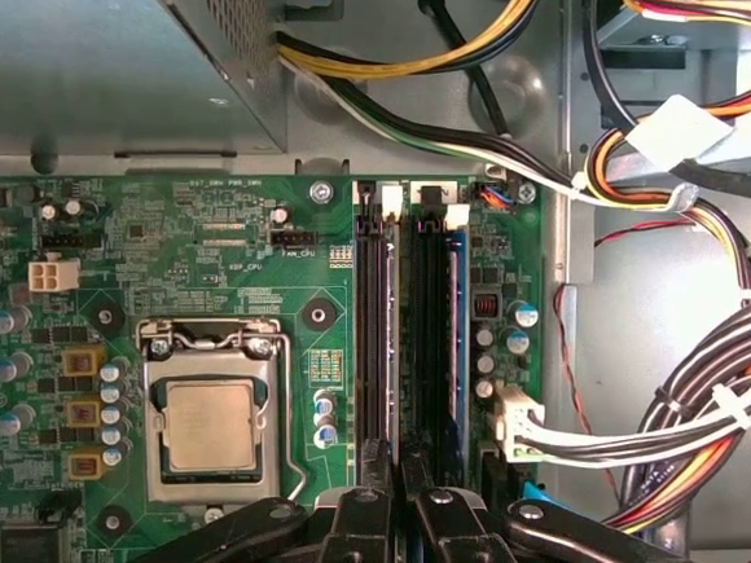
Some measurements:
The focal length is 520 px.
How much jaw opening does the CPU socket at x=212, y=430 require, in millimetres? Just about 46 mm.
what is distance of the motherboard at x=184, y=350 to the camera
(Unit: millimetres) It's 179 mm away.
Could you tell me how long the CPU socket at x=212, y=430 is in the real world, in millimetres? close to 66 mm
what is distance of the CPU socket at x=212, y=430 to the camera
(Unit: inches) Somewhere near 7.0 in.
